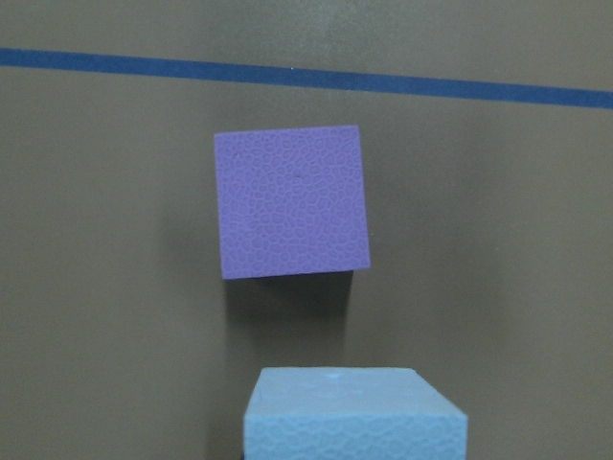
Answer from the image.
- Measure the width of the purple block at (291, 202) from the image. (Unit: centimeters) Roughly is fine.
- I'd estimate 6 cm.
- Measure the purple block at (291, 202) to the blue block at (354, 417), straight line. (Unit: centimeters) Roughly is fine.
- About 9 cm, straight-line.
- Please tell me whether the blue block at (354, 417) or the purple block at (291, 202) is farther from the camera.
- The purple block, it's more distant.
